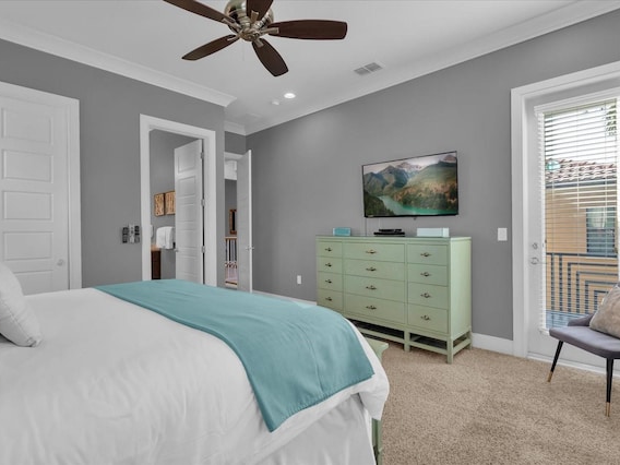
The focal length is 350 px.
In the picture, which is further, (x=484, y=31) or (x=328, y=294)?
(x=328, y=294)

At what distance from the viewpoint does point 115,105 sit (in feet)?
11.2

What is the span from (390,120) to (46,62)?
3.37 meters

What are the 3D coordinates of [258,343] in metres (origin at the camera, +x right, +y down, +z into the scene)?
(-0.19, 0.40, 1.24)

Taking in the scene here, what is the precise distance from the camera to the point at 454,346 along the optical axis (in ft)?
10.4

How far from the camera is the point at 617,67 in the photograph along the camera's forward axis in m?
2.64

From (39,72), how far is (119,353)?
3.12 metres

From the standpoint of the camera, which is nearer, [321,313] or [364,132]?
[321,313]

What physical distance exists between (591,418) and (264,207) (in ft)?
14.3

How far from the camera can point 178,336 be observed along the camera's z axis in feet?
4.06

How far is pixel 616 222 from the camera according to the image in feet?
8.92

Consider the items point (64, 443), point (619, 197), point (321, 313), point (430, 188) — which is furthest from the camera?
point (430, 188)

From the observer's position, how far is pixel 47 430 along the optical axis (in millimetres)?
792

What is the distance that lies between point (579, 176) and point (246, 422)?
124 inches

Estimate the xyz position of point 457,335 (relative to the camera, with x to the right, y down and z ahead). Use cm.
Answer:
(130, 91, 311)

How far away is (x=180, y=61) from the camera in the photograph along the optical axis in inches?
136

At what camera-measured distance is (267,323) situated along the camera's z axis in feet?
4.51

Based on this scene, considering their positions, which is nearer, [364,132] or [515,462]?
[515,462]

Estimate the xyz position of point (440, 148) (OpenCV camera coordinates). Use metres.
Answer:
(1.31, -0.84, 3.56)

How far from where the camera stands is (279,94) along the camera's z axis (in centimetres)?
433

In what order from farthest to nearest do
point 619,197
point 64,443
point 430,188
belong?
point 430,188
point 619,197
point 64,443

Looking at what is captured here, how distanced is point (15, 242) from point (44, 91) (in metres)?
1.34

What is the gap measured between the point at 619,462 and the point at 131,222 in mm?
3966
